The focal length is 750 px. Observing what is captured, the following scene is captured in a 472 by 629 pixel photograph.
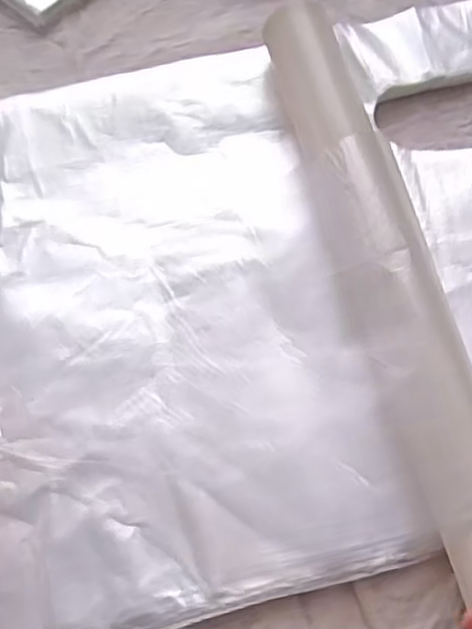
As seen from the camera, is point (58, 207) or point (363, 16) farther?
point (363, 16)

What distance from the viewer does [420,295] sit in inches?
14.10

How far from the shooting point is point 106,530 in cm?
35.1

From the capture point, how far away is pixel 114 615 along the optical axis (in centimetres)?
33.8

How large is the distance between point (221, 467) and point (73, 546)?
0.077 meters

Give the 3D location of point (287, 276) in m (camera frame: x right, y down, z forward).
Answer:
(0.027, -0.020, 0.389)

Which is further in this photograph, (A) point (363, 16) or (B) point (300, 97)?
(A) point (363, 16)

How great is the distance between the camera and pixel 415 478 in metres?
0.345

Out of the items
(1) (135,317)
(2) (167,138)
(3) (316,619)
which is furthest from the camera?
(2) (167,138)

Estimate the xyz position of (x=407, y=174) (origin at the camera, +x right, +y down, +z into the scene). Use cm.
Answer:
(9.7, -7.8, 41.7)

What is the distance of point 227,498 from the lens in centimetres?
35.6

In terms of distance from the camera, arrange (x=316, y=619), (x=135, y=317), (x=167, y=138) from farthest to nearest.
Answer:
(x=167, y=138)
(x=135, y=317)
(x=316, y=619)

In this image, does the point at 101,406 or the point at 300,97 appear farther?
the point at 300,97

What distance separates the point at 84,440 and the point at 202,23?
0.897ft

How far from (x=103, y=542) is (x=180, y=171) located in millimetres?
204

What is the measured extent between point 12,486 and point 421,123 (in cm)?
30.1

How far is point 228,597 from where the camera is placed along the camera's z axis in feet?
1.109

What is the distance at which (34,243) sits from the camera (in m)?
0.411

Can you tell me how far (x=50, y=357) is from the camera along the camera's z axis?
377mm

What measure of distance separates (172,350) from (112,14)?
23.7 centimetres

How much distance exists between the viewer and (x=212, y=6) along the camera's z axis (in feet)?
1.593

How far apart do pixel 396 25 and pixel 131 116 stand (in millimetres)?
169

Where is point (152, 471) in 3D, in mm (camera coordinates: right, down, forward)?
(-40, 76, 363)
